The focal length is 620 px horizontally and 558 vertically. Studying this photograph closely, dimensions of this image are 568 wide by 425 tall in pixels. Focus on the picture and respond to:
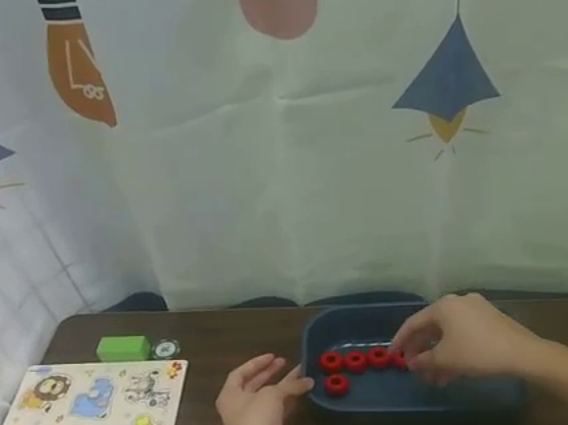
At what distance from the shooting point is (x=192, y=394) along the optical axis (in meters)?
0.733

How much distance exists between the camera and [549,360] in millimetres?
488

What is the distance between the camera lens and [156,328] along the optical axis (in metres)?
0.860

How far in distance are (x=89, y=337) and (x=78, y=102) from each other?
0.360 metres

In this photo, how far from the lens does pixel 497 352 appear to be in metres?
0.512

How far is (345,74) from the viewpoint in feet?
2.151

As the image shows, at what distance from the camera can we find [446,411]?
2.185 feet

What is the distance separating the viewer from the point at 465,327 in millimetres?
539

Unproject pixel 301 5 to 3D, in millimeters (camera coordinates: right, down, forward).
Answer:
(15, -204, 613)

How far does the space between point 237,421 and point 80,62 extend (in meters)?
0.434

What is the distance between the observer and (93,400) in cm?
72.7

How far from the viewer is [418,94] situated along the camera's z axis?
65.0 cm

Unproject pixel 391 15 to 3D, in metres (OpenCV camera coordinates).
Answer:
(0.096, -0.193, 0.610)

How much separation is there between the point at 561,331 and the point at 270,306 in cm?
53.3

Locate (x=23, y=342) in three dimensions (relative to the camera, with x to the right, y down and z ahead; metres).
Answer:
(-0.345, 0.189, 0.783)
